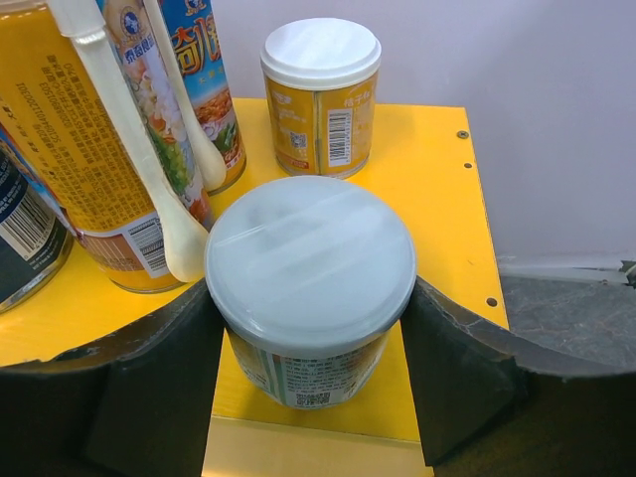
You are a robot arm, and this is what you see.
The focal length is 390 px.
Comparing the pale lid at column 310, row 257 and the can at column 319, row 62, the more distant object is the can.
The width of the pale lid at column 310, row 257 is 6 cm.
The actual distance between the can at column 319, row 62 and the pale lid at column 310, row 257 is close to 12 cm.
